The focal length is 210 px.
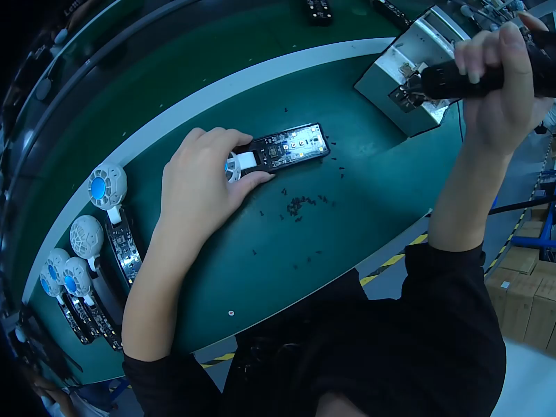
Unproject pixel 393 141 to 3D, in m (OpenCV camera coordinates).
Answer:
(0.177, -0.107, 0.286)

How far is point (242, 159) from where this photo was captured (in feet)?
0.804

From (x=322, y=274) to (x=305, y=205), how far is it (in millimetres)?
98

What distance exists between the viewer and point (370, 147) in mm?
285

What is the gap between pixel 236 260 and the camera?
10.83 inches

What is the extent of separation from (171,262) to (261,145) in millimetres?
164

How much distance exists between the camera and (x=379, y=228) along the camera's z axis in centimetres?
28.4

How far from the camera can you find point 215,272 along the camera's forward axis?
27.1 cm

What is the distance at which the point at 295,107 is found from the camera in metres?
0.276

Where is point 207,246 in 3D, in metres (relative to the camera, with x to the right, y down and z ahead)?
(-0.095, 0.050, 0.272)

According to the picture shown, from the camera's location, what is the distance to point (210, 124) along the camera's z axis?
27.7 cm

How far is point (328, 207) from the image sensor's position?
0.282 metres

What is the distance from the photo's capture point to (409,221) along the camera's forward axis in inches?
11.35

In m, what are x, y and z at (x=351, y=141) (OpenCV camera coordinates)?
(0.102, -0.097, 0.282)

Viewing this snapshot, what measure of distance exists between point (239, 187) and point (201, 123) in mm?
136
